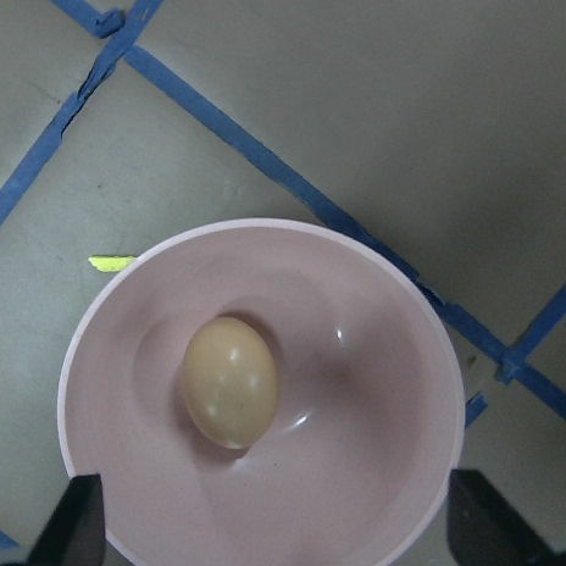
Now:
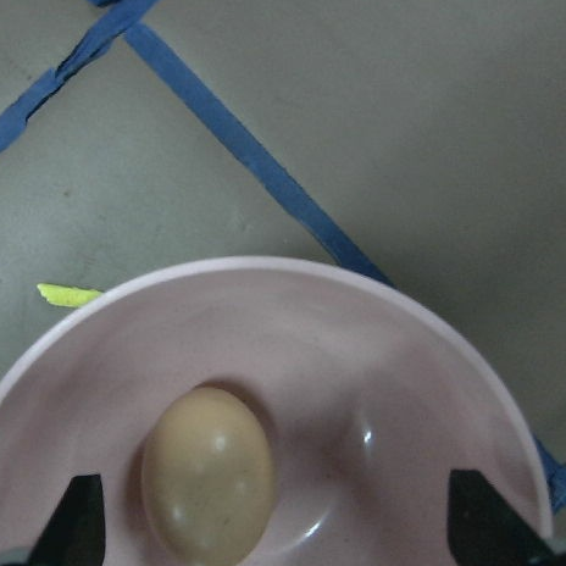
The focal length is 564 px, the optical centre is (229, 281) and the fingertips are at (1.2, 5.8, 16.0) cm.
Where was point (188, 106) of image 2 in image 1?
[181, 105]
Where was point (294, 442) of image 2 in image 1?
[292, 350]
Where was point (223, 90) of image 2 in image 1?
[206, 88]
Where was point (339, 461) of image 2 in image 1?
[326, 361]
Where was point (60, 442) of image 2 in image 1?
[123, 368]
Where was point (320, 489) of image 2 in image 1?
[314, 383]
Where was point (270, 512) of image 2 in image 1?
[278, 403]
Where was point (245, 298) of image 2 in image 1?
[238, 248]
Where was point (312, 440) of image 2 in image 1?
[306, 349]
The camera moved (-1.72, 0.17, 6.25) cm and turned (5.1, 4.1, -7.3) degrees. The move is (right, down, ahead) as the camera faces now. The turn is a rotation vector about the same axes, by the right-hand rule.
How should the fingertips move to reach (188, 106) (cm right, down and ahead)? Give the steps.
Match in image 1: (181, 105)
Lens distortion: small
Corrected for the turn = (181, 105) rotated by (-5.1, -4.1, 7.3) degrees = (161, 150)
Disparity in y = 150 - 106 = 44 px
Pixels from centre = 150 - 281 = -131 px
Depth = (focal length × move down - pixels from centre × move ahead) / disparity = (564 × 0.17 - (-131) × 6.25) / 44 = (95.88 - (-818.75)) / 44 = 914.63 / 44 = 20.8 cm
Right of the camera = (x - centre x) × depth / focal length = (188 - 229) × 20.8 / 564 = -1.5 cm
Down from the camera = (y - centre y) × depth / focal length = (106 - 281) × 20.8 / 564 = -6.5 cm
Offset = (right, down, depth) - fingertips = (-1.5, -6.5, 20.8) - (1.2, 5.8, 16.0) = (-2.7, -12.3, 4.8) cm
Would closing now pinch that exact spot? no
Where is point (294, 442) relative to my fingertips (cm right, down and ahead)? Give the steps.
Match in image 1: (292, 350)
Lens distortion: small
Corrected for the turn = (292, 350) rotated by (-5.1, -4.1, 7.3) degrees = (240, 406)
Disparity in x = 240 - 294 = -54 px
Pixels from centre = 240 - 229 = 11 px
Depth = (focal length × move right - pixels from centre × move ahead) / disparity = (564 × (-1.72) - 11 × 6.25) / (-54) = (-970.08 - 68.75) / (-54) = -1038.83 / (-54) = 19.2 cm
Right of the camera = (x - centre x) × depth / focal length = (294 - 229) × 19.2 / 564 = 2.2 cm
Down from the camera = (y - centre y) × depth / focal length = (442 - 281) × 19.2 / 564 = 5.5 cm
Offset = (right, down, depth) - fingertips = (2.2, 5.5, 19.2) - (1.2, 5.8, 16.0) = (1.0, -0.3, 3.2) cm
Would closing now pinch that exact spot? no
